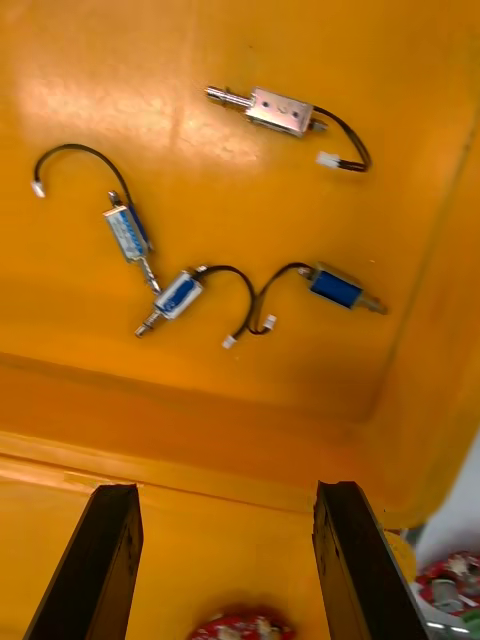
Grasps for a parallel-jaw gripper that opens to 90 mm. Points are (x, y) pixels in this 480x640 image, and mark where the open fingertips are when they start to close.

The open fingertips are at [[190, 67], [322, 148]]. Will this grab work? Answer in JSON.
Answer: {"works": false, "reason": "blocked"}

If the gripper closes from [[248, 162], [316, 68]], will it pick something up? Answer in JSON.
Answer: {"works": true}

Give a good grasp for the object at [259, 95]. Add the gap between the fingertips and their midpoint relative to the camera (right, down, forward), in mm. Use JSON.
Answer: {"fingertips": [[245, 144], [270, 68]], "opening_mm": 37, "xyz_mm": [14, -103, 199]}

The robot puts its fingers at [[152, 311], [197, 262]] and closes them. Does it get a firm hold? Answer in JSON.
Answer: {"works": true}

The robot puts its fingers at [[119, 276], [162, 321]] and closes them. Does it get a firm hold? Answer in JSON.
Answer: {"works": false, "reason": "slips"}

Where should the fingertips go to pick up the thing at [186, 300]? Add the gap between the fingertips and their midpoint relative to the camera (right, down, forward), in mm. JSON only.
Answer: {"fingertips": [[157, 270], [202, 314]], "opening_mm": 37, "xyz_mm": [-30, -10, 232]}

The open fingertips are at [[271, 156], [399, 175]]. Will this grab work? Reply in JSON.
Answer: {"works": true}

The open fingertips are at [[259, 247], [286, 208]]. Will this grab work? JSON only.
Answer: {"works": false, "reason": "misses"}

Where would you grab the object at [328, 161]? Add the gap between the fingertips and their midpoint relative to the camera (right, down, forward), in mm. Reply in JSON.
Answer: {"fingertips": [[330, 193], [341, 139]], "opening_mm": 26, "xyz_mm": [54, -73, 200]}

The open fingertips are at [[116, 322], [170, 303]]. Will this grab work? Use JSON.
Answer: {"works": false, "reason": "misses"}

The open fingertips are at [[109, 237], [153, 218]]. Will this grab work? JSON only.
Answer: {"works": true}

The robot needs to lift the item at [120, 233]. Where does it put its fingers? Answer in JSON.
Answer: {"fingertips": [[108, 250], [165, 227]]}

